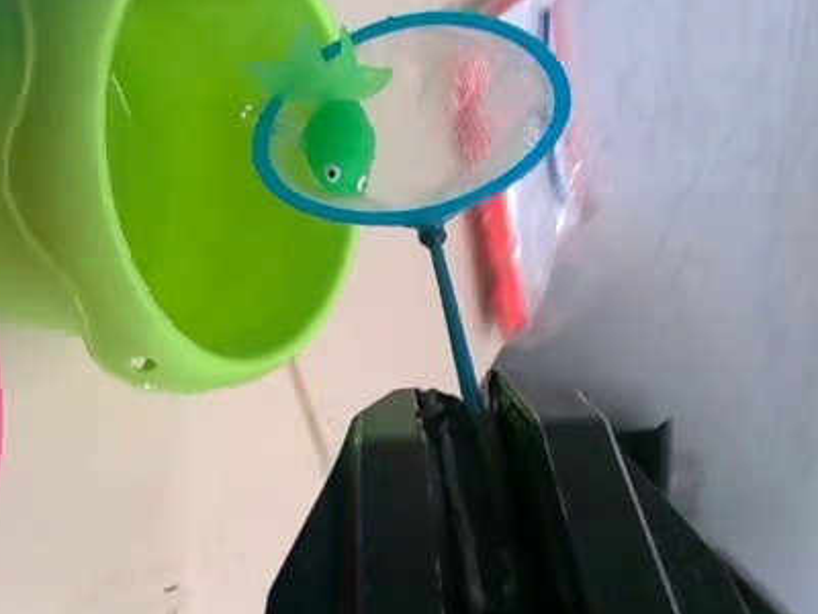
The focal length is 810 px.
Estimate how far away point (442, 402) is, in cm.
8.5
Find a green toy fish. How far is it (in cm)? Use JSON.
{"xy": [336, 84], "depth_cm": 18.9}
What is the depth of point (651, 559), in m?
0.062
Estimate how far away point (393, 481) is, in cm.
6.9
